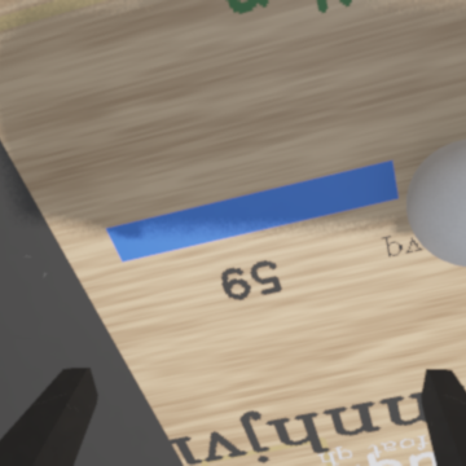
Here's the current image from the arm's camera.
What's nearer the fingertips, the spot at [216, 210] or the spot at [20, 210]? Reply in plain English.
Should be the spot at [216, 210].

